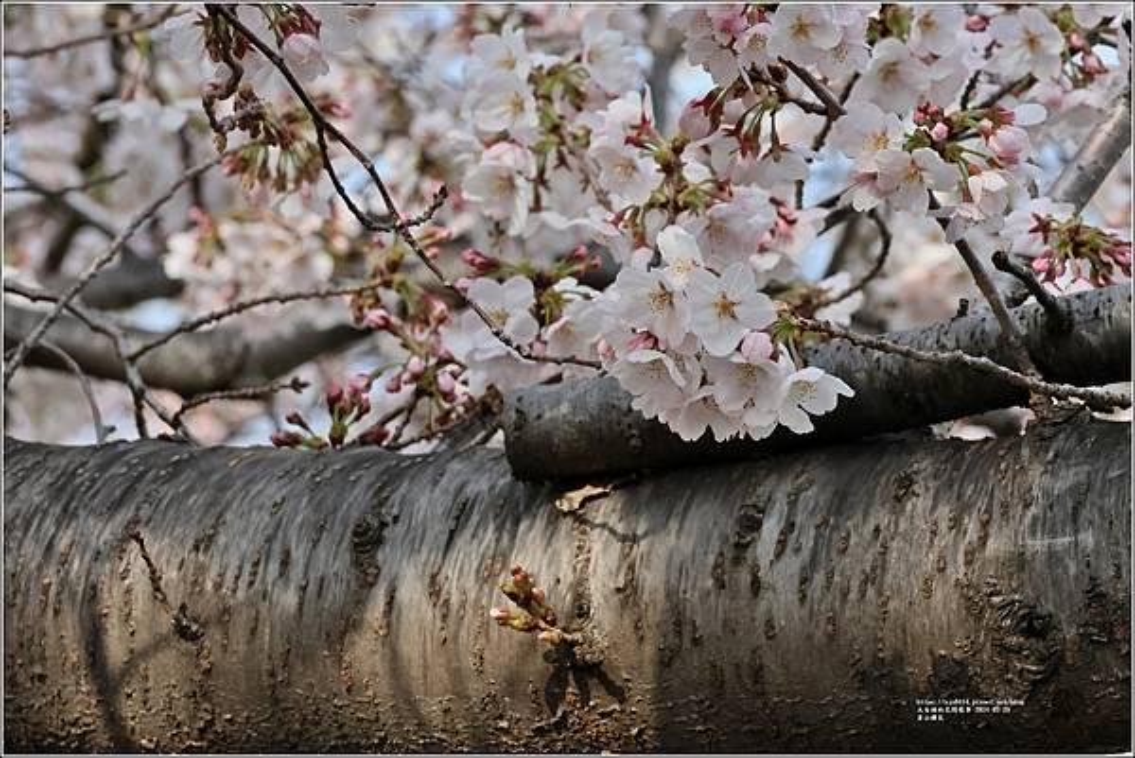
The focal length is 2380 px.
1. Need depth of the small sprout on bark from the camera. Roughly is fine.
0.87 meters
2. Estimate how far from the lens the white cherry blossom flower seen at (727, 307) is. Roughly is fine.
0.82 meters
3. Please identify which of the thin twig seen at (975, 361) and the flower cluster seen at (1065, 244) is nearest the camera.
the thin twig
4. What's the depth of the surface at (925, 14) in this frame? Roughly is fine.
1.04 meters
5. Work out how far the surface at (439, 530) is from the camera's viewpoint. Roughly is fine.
0.92 meters
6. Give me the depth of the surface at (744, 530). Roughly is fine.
0.86 meters
